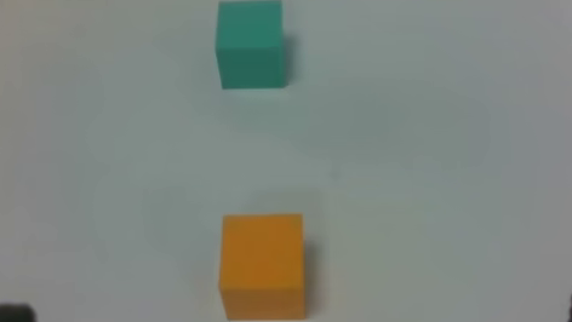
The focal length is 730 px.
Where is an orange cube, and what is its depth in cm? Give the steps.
Position in the image: (263, 265)
Edge pixels: (262, 214), (262, 320)
Size in pixels = 320 - 214 = 106 px
Actual size ~ 5.3 cm
Depth = focal length * actual size / size in pixels = 730 * 5.3 / 106 = 36.5 cm
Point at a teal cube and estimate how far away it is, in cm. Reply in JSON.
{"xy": [251, 44], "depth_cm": 44.1}
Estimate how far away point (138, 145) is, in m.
0.448
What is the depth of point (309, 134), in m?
0.446
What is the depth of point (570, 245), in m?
0.389
